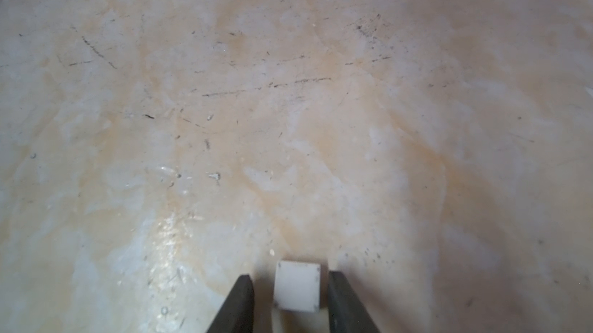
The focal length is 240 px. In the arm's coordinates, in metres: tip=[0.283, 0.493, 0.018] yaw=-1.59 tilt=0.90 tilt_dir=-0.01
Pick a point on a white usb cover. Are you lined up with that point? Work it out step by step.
White usb cover: pixel (297, 286)
Spot straight below the gripper: (289, 294)
Offset right in the picture: about 0.003 m
Offset up in the picture: about 0.003 m
Picture right, in the arm's axes = (cos(yaw), sin(yaw)) = (cos(-1.59), sin(-1.59)) = (-0.019, -1.000)
Picture up, in the arm's axes = (-sin(yaw), cos(yaw)) = (1.000, -0.019)
Move = offset right * picture right + offset up * picture up = 0.003 * (-0.019, -1.000) + 0.003 * (1.000, -0.019) = (0.003, -0.003) m
Target = tip + move = (0.283, 0.493) + (0.003, -0.003) = (0.286, 0.490) m
Distance to move = sqrt(0.003^2 + (-0.003)^2) = 0.004 m
Lined up (within 0.02 m)? 0.004 < 0.02, so yes
